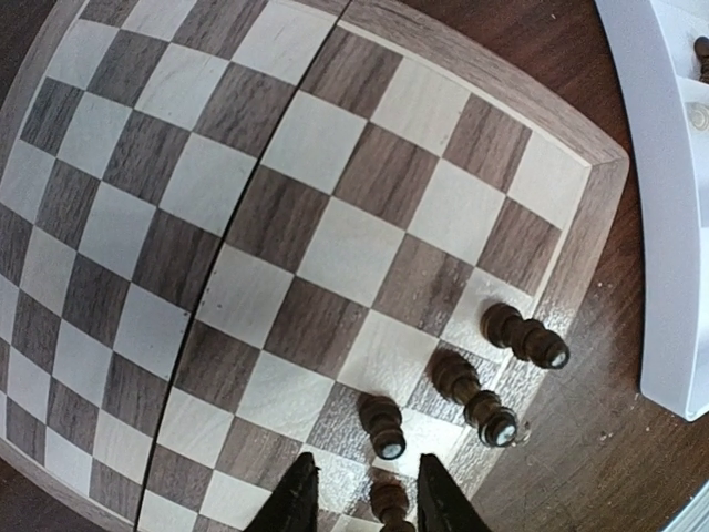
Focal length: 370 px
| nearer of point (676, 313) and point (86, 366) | point (86, 366) |
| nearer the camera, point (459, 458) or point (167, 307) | point (167, 307) |
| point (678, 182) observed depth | 13.5 cm |
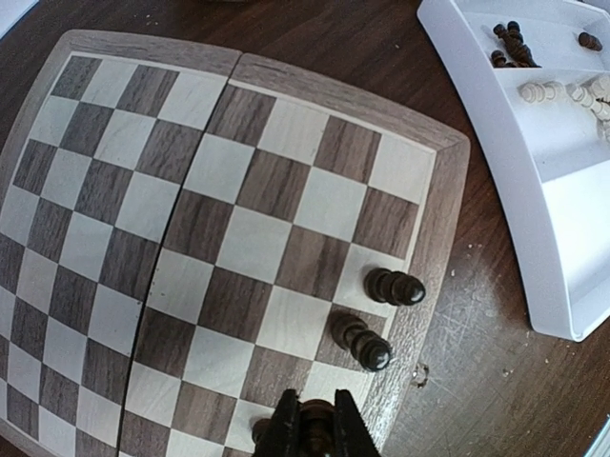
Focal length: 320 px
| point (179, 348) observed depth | 14.2 cm |
